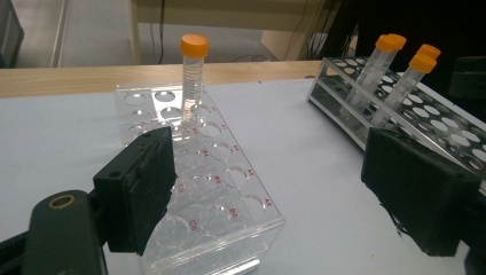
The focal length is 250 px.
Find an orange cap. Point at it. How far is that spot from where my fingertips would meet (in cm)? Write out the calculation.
Where the fingertips would meet: at (264, 141), depth ≈ 11.2 cm
Orange cap: at (195, 45), depth ≈ 18.3 cm
Forward = object depth - fingertip depth = 18.3 - 11.2 = 7.1 cm
Right of the fingertips ≈ -4.5 cm
Down from the fingertips ≈ -7.0 cm
Total distance = sqrt(forward^2 + right^2 + down^2) = sqrt(7.1^2 + (-4.5)^2 + (-7.0)^2) = 10.9 cm
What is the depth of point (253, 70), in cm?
47.6
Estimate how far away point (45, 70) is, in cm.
35.0
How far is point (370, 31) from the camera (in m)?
1.314
